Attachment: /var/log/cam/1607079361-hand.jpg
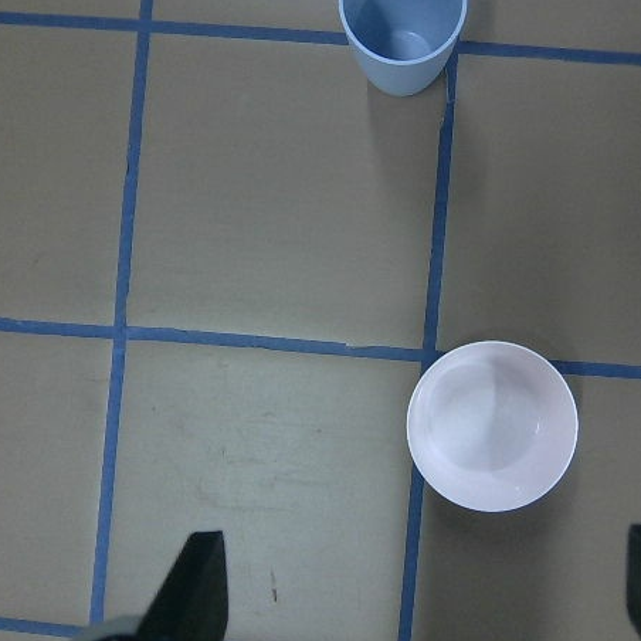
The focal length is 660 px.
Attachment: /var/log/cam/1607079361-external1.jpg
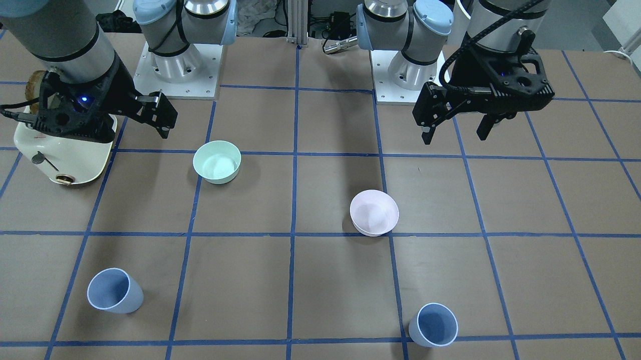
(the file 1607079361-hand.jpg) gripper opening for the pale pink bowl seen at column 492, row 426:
11.9 centimeters
